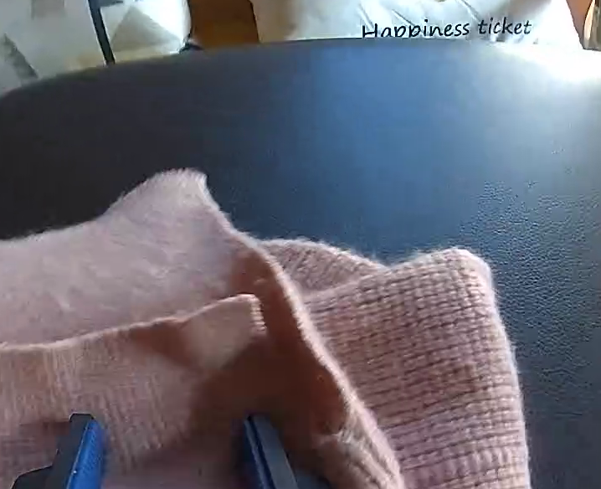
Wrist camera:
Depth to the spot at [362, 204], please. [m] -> 0.197 m
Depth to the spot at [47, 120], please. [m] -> 0.249 m
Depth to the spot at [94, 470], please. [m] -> 0.096 m
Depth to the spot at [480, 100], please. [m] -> 0.250 m
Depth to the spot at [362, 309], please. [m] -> 0.135 m
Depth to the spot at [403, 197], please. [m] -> 0.200 m
